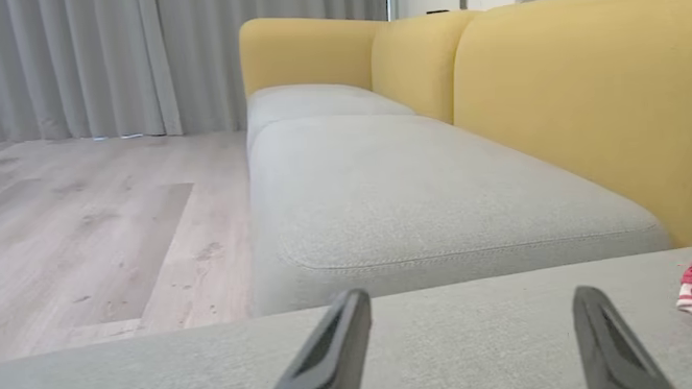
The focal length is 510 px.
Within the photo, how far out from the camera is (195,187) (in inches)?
89.18

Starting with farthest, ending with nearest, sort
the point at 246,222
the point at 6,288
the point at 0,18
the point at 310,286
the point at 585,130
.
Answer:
the point at 0,18 → the point at 246,222 → the point at 6,288 → the point at 585,130 → the point at 310,286

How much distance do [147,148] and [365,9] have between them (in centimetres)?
160.5

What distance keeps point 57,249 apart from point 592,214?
1505 millimetres

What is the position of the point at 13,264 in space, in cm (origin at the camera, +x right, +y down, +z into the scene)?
(-87.4, 19.6, 155.7)

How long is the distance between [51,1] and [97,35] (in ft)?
0.869

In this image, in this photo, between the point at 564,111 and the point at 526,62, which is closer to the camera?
the point at 564,111

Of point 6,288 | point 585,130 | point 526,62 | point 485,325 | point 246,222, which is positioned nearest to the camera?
point 485,325

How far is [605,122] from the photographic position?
2.759ft

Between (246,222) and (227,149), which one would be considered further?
(227,149)

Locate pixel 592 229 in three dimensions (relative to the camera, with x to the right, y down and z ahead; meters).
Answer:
(0.316, 0.042, 0.614)

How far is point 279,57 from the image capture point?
2724mm

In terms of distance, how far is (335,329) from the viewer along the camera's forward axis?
94mm

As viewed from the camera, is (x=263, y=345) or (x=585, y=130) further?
(x=585, y=130)

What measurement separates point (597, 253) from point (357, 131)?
2.238 feet

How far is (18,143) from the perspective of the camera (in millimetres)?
3385

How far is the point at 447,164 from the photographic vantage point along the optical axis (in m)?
0.856

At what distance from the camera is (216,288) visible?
4.257ft

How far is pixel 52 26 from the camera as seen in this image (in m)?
3.353

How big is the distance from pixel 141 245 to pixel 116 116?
211.2cm

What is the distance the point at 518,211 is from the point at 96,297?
105.8 cm

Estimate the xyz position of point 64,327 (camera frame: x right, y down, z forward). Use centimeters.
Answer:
(-57.5, 28.2, 117.3)

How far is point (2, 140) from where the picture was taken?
3.449 metres
